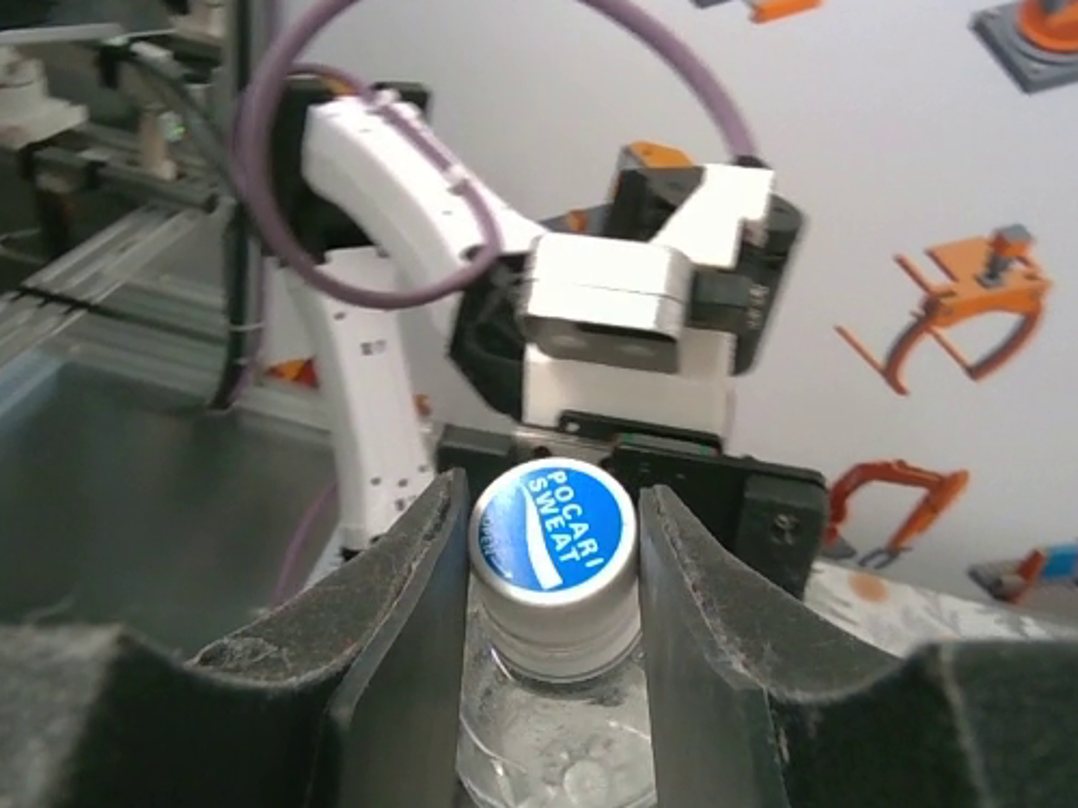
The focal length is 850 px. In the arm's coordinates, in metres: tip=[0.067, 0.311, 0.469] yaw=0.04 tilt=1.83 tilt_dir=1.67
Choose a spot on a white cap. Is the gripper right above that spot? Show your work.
White cap: pixel (555, 533)
Where the gripper would land: (557, 499)
Error right in the image ≈ -0.003 m
Error up in the image ≈ -0.017 m
Image right, in the arm's axes = (cos(yaw), sin(yaw)) = (cos(0.04), sin(0.04)) = (0.999, 0.040)
Image up, in the arm's axes = (-sin(yaw), cos(yaw)) = (-0.040, 0.999)
Move = error right × image right + error up × image up = -0.003 × (0.999, 0.040) + (-0.017) × (-0.040, 0.999) = (-0.002, -0.017) m
New position = tip + move = (0.067, 0.311) + (-0.002, -0.017) = (0.065, 0.294) m
Length of the move = √((-0.002)² + (-0.017)²) = 0.017 m
Lined up (within 0.02 m)? 0.017 < 0.02, so yes
